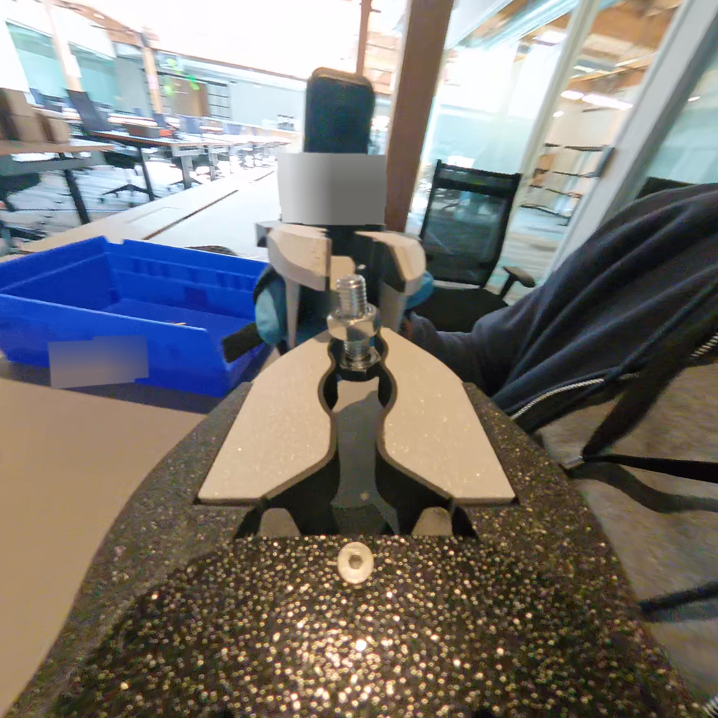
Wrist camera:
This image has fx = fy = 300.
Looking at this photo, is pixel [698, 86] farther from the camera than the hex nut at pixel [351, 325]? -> Yes.
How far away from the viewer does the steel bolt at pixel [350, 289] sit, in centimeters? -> Around 9.5 cm.
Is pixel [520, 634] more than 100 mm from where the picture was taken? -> No.
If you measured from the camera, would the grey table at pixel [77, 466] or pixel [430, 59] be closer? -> The grey table at pixel [77, 466].
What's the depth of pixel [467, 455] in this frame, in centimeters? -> Around 7.1 cm.
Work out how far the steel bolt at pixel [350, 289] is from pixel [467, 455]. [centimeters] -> Around 5.8 cm.
